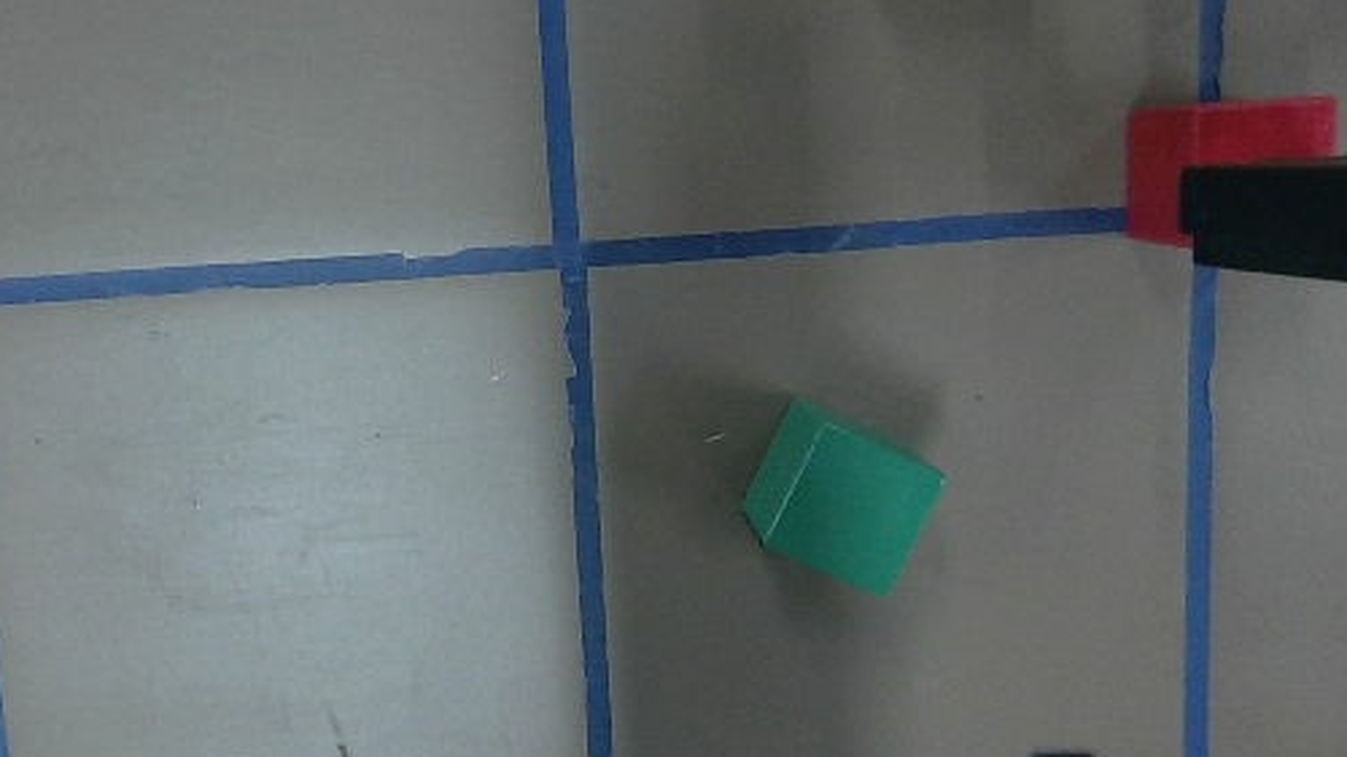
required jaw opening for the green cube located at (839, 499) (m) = 0.060
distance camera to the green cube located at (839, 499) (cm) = 43.7
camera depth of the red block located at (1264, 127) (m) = 0.418
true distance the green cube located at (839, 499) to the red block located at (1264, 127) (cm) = 19.0
